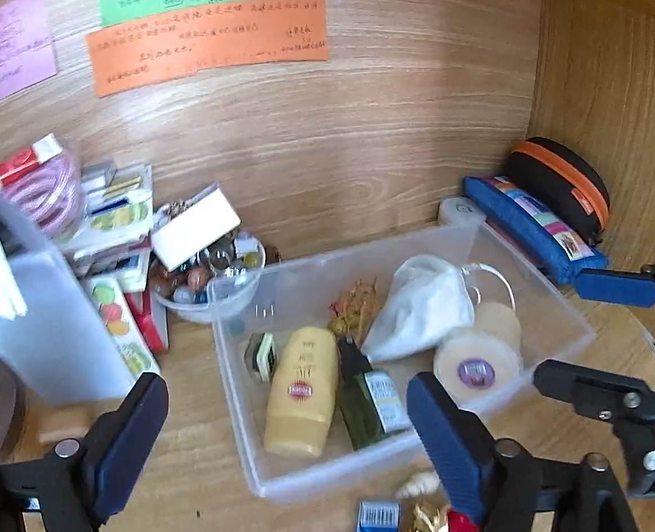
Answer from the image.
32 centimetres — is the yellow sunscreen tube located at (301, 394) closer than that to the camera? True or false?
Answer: True.
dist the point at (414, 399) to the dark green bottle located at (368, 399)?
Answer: Roughly 10.8 centimetres.
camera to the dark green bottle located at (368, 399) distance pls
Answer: Roughly 20.8 centimetres.
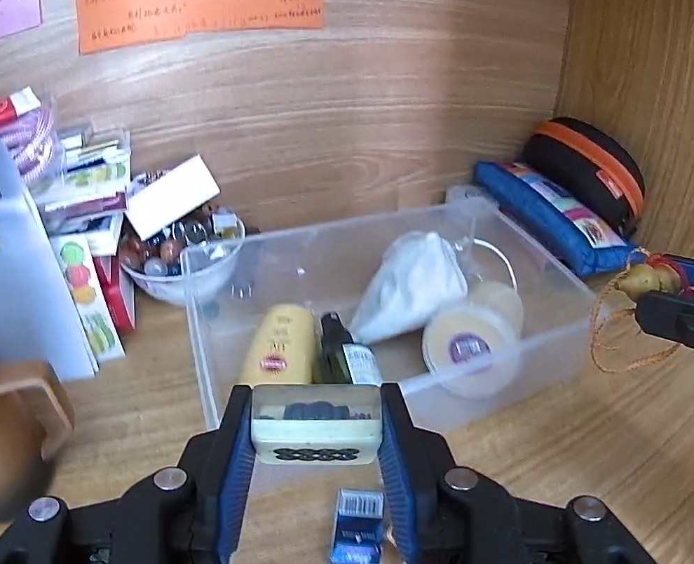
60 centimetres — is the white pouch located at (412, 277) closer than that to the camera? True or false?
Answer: True.
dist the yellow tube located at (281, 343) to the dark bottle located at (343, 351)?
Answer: Roughly 4.8 centimetres.
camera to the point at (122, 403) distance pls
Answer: Roughly 26.5 centimetres.
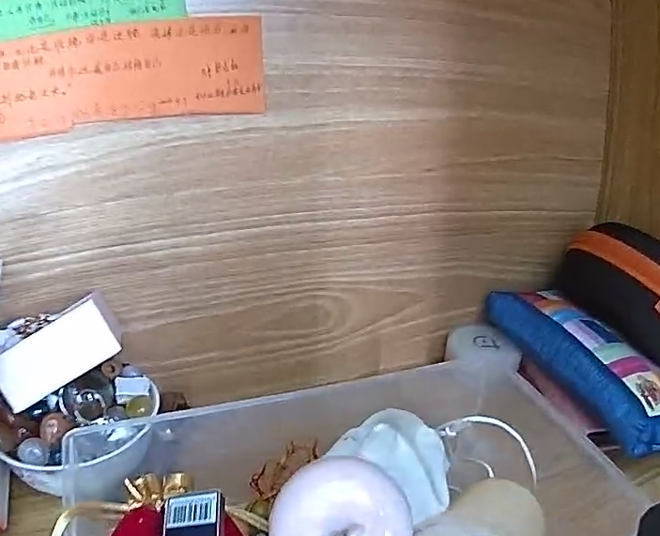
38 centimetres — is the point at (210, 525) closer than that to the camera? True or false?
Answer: True.
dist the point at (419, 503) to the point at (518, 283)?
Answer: Roughly 30.0 centimetres.
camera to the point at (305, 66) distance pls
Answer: Roughly 36.2 centimetres.
